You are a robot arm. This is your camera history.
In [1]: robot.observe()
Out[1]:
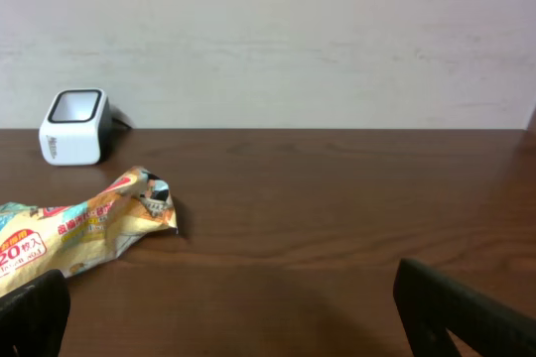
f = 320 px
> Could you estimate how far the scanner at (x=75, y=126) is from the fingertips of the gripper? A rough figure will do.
Approximately 440mm.
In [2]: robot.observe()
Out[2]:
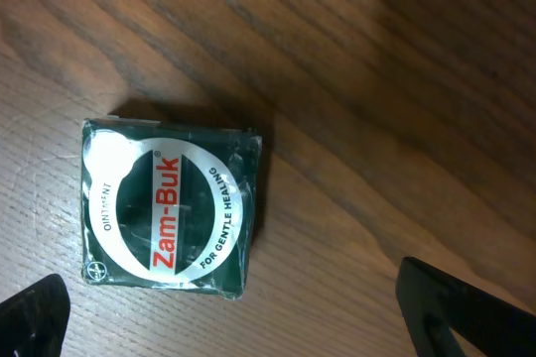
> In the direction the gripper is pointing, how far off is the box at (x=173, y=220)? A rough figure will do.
Approximately 29mm.
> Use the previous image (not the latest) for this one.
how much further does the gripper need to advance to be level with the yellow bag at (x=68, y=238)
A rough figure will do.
Approximately 158mm.
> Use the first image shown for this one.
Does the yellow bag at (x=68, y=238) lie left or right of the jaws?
Left.
